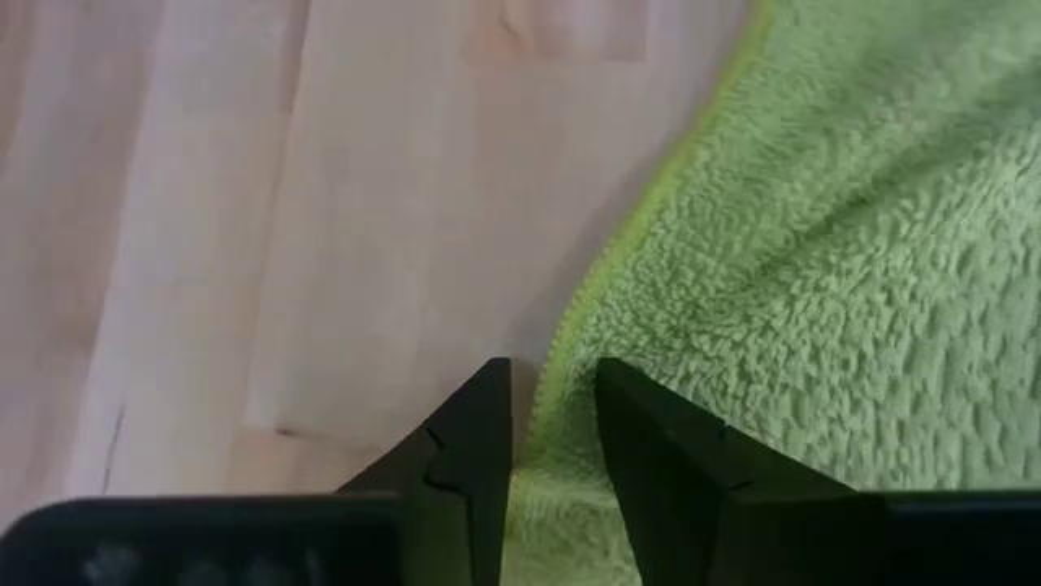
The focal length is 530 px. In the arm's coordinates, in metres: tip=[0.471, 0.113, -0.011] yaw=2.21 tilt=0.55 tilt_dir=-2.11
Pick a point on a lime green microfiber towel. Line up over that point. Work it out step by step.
Lime green microfiber towel: pixel (810, 285)
Where the gripper would land: (572, 384)
Offset right in the picture ≈ 0.046 m
Offset up in the picture ≈ 0.018 m
Picture right, in the arm's axes = (cos(yaw), sin(yaw)) = (cos(2.21), sin(2.21)) = (-0.597, 0.803)
Picture up, in the arm's axes = (-sin(yaw), cos(yaw)) = (-0.803, -0.597)
Move = offset right × picture right + offset up × picture up = 0.046 × (-0.597, 0.803) + 0.018 × (-0.803, -0.597) = (-0.042, 0.026) m
Target = tip + move = (0.471, 0.113) + (-0.042, 0.026) = (0.429, 0.139) m
Length of the move = √((-0.042)² + 0.026²) = 0.049 m
Lined up before the move (within 0.02 m)? 0.049 ≥ 0.02, so no
